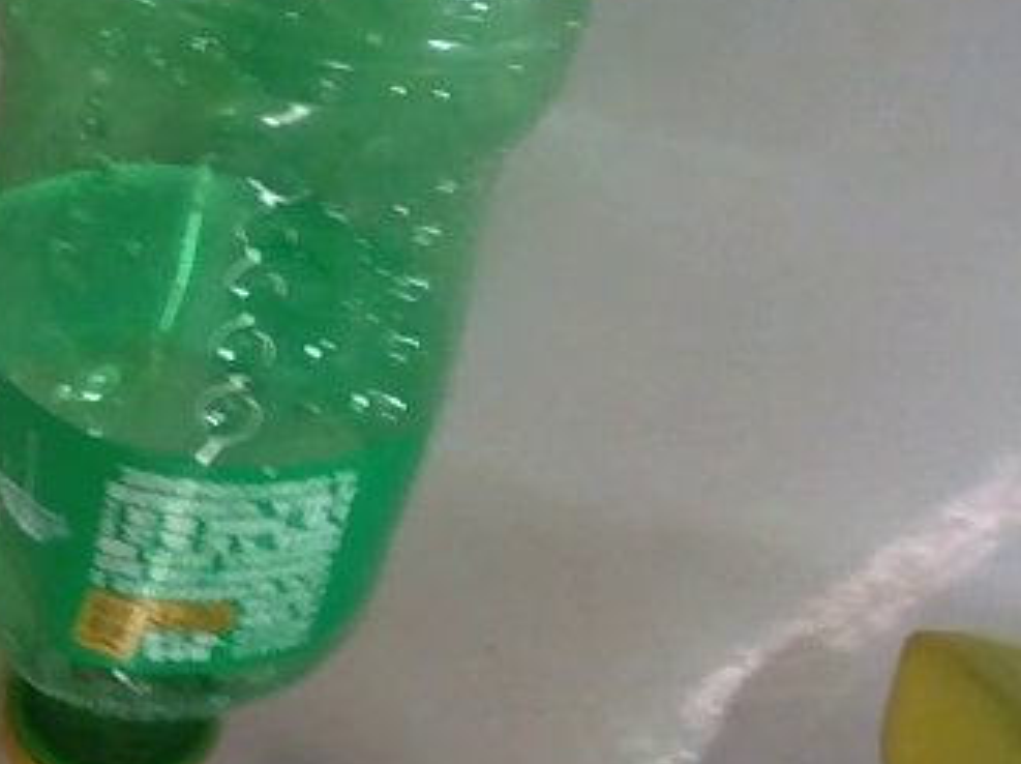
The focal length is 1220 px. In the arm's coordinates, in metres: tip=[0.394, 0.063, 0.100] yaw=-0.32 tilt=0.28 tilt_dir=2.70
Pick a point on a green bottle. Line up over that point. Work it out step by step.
Green bottle: at (228, 284)
Going straight down, the gripper lands at: (534, 253)
Offset right in the picture ≈ -0.023 m
Offset up in the picture ≈ 0.016 m (measured parallel to the ground, though from here the point appears below the landing spot)
Picture right, in the arm's axes = (cos(yaw), sin(yaw)) = (cos(-0.32), sin(-0.32)) = (0.949, -0.315)
Picture up, in the arm's axes = (-sin(yaw), cos(yaw)) = (0.315, 0.949)
Move = offset right × picture right + offset up × picture up = -0.023 × (0.949, -0.315) + 0.016 × (0.315, 0.949) = (-0.017, 0.022) m
Goal = tip + move = (0.394, 0.063) + (-0.017, 0.022) = (0.377, 0.085) m
Length of the move = √((-0.017)² + 0.022²) = 0.028 m
Lined up before moving (within 0.02 m)? 0.028 ≥ 0.02, so no
